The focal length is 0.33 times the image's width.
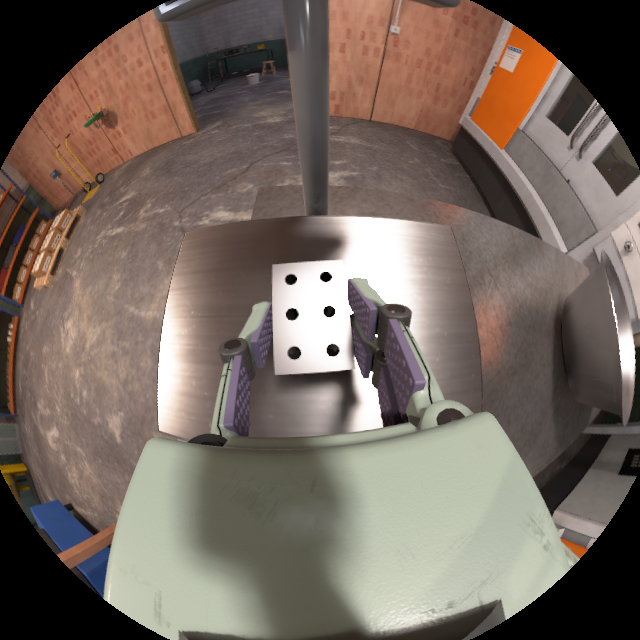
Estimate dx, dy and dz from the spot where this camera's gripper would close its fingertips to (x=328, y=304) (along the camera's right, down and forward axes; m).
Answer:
(0.011, -0.012, 0.009)

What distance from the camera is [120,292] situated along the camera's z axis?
1.08 m

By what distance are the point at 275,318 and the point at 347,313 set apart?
4.7 cm

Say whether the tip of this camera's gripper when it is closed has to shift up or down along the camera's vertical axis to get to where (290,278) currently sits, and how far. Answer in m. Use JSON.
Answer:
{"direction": "up", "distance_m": 0.032}

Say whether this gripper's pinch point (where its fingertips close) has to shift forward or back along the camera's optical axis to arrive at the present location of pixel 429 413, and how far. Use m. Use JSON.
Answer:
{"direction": "back", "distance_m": 0.088}

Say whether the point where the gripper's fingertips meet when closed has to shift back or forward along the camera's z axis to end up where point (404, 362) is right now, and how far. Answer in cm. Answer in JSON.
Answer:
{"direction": "back", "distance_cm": 6.8}

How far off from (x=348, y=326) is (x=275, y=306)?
0.162 ft

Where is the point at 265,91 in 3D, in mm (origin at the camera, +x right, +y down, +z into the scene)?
(-972, -4075, 2117)

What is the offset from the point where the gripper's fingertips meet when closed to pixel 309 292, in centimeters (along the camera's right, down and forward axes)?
(-0.2, -2.0, 1.1)

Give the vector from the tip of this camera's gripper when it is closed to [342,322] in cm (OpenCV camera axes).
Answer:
(2.0, 0.0, 0.6)

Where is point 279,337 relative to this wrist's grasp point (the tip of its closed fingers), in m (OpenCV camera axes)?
(-0.020, 0.009, 0.002)

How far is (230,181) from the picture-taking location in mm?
1340

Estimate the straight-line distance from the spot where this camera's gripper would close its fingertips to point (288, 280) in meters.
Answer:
0.04

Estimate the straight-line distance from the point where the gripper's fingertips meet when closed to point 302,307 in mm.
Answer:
14

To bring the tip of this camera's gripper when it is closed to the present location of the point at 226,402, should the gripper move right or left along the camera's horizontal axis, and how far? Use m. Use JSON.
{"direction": "left", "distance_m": 0.027}

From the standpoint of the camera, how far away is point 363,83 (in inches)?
48.21

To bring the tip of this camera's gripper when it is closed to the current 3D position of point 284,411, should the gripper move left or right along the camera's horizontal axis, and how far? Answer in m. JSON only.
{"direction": "left", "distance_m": 0.023}

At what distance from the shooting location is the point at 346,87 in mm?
1299

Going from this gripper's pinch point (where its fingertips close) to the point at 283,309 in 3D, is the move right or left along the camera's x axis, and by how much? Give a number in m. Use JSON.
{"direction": "left", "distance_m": 0.019}

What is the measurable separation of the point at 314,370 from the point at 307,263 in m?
0.07
